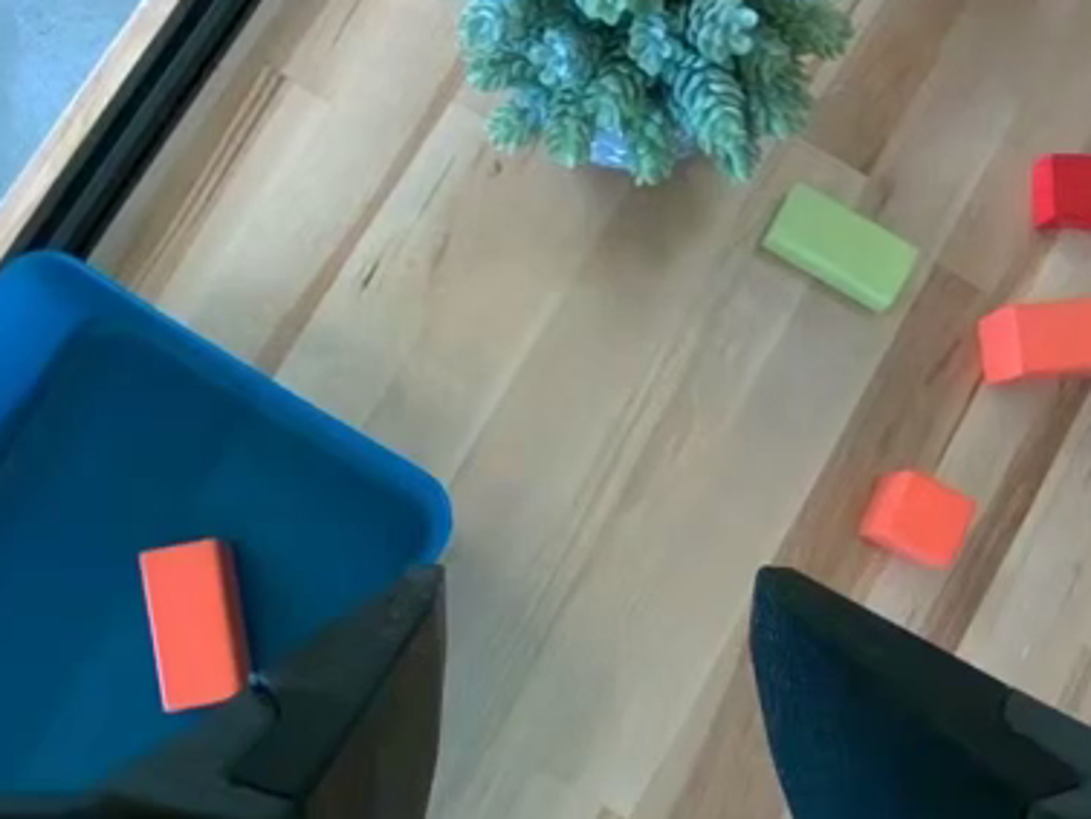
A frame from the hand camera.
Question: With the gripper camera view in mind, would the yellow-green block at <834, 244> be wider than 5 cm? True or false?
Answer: false

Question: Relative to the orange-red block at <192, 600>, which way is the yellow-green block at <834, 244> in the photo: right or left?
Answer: right

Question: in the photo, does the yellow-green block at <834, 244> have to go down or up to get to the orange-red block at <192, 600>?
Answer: down

